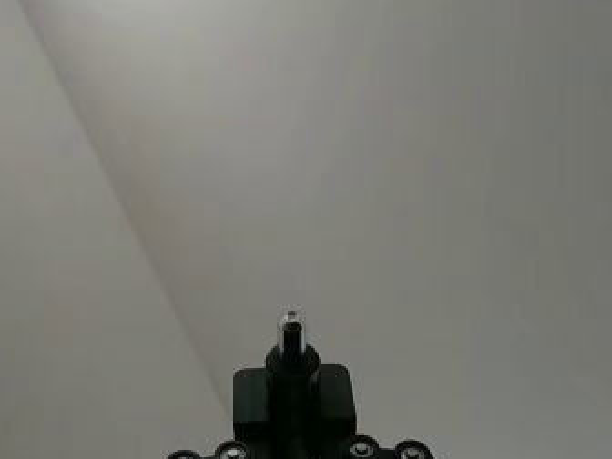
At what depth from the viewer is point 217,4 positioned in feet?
2.166

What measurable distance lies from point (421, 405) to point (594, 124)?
345mm

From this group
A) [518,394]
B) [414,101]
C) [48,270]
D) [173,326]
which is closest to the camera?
[414,101]

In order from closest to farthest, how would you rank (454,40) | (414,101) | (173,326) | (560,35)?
(560,35), (454,40), (414,101), (173,326)

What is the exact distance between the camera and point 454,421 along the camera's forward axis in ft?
2.208

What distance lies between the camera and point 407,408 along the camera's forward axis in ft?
2.343

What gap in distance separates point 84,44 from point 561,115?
64.6 cm

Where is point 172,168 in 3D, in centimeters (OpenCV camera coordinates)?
(-16.4, -7.5, 86.9)

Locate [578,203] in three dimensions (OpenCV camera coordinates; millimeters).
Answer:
(179, -18, 482)

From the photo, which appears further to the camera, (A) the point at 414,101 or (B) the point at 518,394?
(B) the point at 518,394

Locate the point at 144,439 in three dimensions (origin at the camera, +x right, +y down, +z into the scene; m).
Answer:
(-0.194, 0.252, 0.873)

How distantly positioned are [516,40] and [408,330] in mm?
298

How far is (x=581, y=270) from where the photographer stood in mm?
503

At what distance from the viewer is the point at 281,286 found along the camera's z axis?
2.608ft

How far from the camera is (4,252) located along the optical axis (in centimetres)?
78.7

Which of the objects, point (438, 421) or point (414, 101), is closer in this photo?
point (414, 101)

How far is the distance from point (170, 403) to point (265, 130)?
15.67 inches

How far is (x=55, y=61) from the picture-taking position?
96.0cm

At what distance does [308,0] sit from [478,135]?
18.4 centimetres

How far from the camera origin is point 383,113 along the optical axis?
57.9 centimetres

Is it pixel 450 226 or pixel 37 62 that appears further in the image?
pixel 37 62

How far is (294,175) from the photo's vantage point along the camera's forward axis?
690 mm

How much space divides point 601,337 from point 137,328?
0.558 meters
